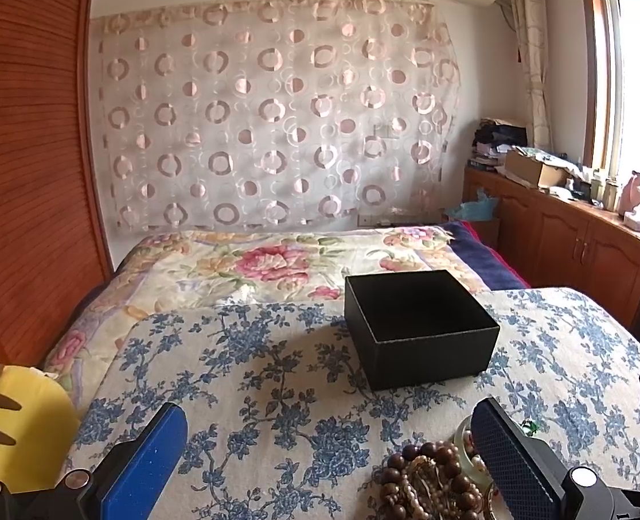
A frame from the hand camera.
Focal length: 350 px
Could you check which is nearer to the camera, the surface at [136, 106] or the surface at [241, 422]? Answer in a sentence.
In the comparison between the surface at [136, 106] and the surface at [241, 422], the closer to the camera is the surface at [241, 422].
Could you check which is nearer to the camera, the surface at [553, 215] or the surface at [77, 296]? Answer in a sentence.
In the comparison between the surface at [553, 215] and the surface at [77, 296], the closer to the camera is the surface at [77, 296].
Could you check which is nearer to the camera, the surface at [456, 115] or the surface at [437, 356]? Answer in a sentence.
In the comparison between the surface at [456, 115] and the surface at [437, 356], the closer to the camera is the surface at [437, 356].
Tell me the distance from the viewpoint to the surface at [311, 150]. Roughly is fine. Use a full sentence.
The distance between the camera and the surface at [311, 150] comes out to 2.1 m.
